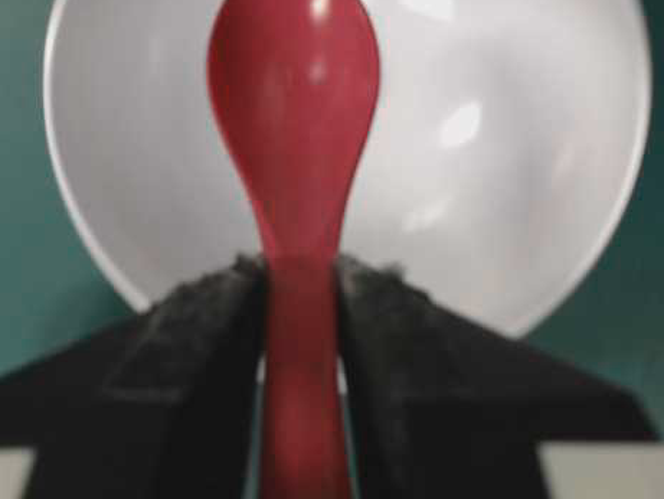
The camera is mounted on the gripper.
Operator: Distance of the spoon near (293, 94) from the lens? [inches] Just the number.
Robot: 7
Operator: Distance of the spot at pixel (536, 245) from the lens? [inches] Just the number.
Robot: 10
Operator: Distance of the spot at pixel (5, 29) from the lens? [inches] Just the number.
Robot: 12
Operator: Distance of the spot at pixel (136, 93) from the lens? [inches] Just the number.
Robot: 11
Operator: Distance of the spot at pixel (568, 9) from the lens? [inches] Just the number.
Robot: 9
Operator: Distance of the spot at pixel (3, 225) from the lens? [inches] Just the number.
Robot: 13
